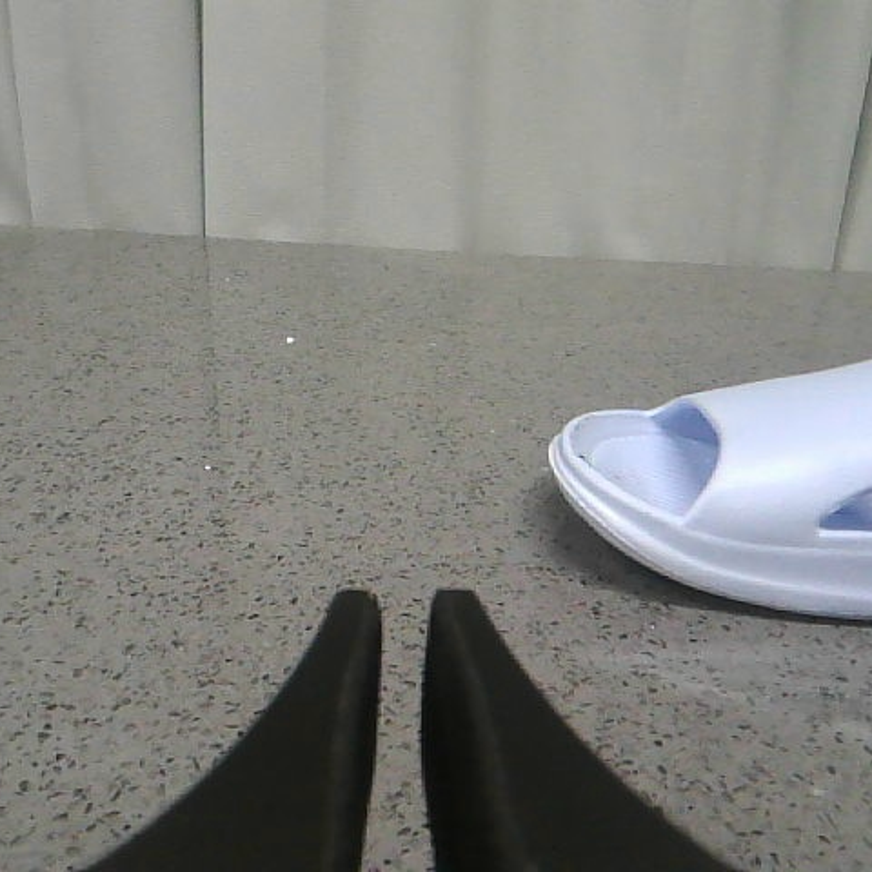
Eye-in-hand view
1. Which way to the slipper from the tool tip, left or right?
right
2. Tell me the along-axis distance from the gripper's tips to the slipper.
13.1cm
